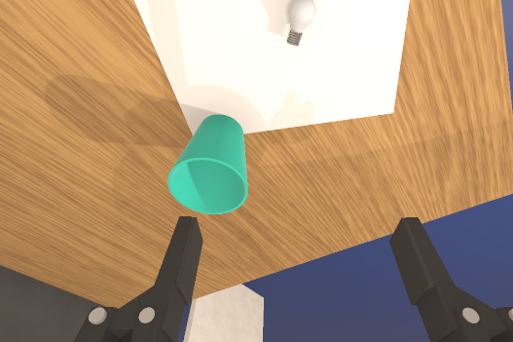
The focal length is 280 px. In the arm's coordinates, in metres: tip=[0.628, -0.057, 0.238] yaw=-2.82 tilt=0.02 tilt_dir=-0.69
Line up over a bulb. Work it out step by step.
Bulb: pixel (300, 18)
Where the gripper would land: (284, 38)
Offset right in the image ≈ 0.014 m
Offset up in the image ≈ 0.026 m
Image right, in the arm's axes = (cos(yaw), sin(yaw)) = (cos(-2.82), sin(-2.82)) = (-0.949, -0.316)
Image up, in the arm's axes = (-sin(yaw), cos(yaw)) = (0.316, -0.949)
Move = offset right * image right + offset up * image up = 0.014 * (-0.949, -0.316) + 0.026 * (0.316, -0.949) = (-0.005, -0.029) m
Target = tip + move = (0.628, -0.057) + (-0.005, -0.029) = (0.623, -0.086) m
Distance to move = sqrt((-0.005)^2 + (-0.029)^2) = 0.029 m
Lined up before moving (within 0.02 m)? 0.029 >= 0.02, so no
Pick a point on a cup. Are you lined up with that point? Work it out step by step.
Cup: pixel (211, 177)
Where the gripper would land: (284, 38)
Offset right in the image ≈ -0.093 m
Offset up in the image ≈ -0.158 m
Image right, in the arm's axes = (cos(yaw), sin(yaw)) = (cos(-2.82), sin(-2.82)) = (-0.949, -0.316)
Image up, in the arm's axes = (-sin(yaw), cos(yaw)) = (0.316, -0.949)
Move = offset right * image right + offset up * image up = -0.093 * (-0.949, -0.316) + (-0.158) * (0.316, -0.949) = (0.038, 0.179) m
Target = tip + move = (0.628, -0.057) + (0.038, 0.179) = (0.666, 0.122) m
Distance to move = sqrt(0.038^2 + 0.179^2) = 0.183 m
Lined up (within 0.02 m)? 0.183 >= 0.02, so no
